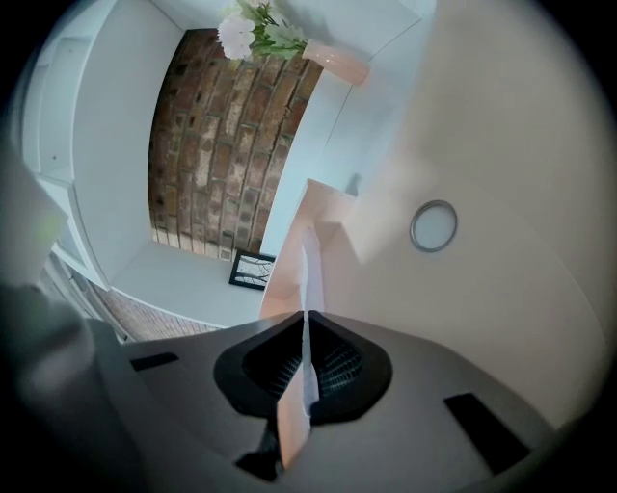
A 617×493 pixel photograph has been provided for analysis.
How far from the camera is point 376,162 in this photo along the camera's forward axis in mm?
128

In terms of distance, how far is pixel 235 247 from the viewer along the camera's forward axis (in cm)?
55.0

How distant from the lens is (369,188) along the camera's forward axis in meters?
0.132

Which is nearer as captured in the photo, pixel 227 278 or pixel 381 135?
pixel 381 135

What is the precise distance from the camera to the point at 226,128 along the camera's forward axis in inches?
12.87

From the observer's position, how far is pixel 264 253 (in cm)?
48.5

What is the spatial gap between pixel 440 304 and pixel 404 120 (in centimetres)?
14.9

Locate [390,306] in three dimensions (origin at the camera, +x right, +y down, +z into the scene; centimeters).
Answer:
(5.2, 4.0, 8.1)

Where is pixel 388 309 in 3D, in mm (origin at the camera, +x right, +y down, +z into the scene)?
(51, 42, 81)

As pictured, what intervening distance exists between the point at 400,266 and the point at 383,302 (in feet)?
0.089

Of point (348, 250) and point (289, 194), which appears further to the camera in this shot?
point (289, 194)

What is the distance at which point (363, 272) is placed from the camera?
0.373ft

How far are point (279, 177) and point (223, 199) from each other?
0.205m

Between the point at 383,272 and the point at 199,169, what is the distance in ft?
1.820

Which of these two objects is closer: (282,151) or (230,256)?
(282,151)

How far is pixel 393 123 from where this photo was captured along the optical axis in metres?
0.108

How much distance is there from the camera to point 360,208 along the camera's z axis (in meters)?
0.138
